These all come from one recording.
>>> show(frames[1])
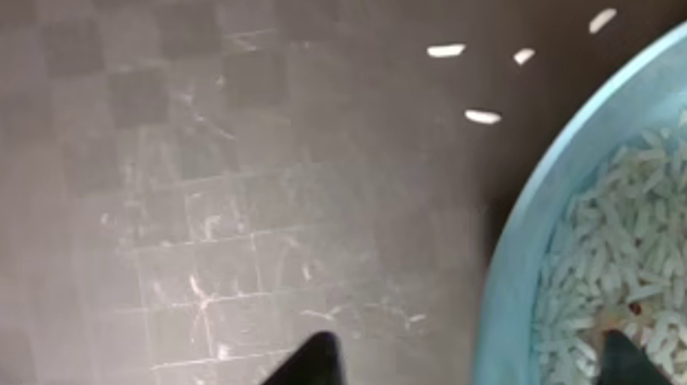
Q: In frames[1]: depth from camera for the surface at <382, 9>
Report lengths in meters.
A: 0.142 metres
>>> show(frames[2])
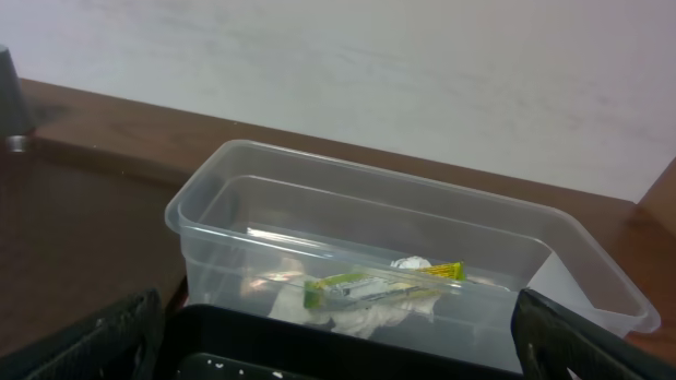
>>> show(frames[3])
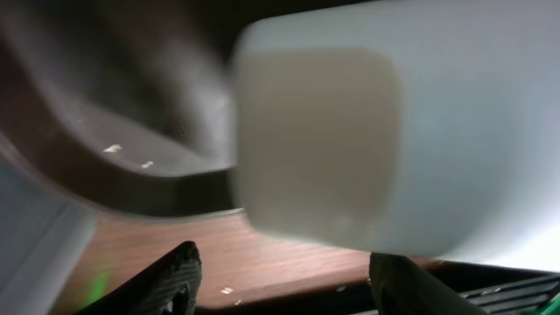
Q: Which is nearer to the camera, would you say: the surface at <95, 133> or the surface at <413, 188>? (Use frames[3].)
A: The surface at <413, 188>
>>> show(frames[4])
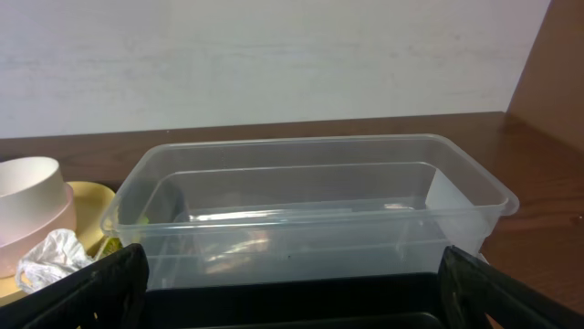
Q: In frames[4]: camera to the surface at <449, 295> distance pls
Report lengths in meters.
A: 0.089 metres
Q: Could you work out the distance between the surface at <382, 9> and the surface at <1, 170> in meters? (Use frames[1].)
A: 0.087 metres
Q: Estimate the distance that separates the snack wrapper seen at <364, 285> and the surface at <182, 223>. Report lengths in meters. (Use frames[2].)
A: 0.121 metres
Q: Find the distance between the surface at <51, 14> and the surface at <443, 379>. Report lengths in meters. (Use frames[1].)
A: 0.111 metres
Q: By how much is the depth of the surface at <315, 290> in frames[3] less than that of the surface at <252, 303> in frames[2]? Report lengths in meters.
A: 0.043 metres
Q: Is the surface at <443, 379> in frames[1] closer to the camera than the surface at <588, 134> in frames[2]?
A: Yep
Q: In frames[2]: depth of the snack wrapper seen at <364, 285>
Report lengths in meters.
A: 0.235 metres
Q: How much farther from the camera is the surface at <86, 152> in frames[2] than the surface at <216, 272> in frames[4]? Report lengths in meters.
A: 0.198 metres
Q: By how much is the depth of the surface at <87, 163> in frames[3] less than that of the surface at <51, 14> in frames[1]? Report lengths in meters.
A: 0.048 metres
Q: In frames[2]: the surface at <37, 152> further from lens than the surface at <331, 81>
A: Nope
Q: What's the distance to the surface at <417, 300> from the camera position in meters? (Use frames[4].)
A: 0.244 metres
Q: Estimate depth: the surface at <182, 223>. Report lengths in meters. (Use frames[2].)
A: 0.211 metres
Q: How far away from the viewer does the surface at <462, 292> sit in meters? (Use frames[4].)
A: 0.083 metres
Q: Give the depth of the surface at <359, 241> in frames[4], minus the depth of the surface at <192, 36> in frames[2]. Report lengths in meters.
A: -0.311 metres
